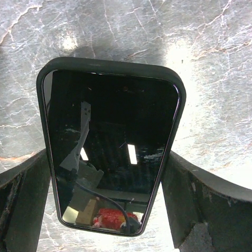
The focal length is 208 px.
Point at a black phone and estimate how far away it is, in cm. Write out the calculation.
Location: (108, 148)
Edge pixels: (44, 140), (169, 153)
Apparent span = √((169 - 44)² + (153 - 140)²) = 126 px
True span ≈ 7.2 cm
Depth = focal length × true span / apparent span = 208 × 7.2 / 126 = 11.9 cm
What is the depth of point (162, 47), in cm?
12.7
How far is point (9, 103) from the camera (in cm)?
14.7
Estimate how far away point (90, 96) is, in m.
0.103
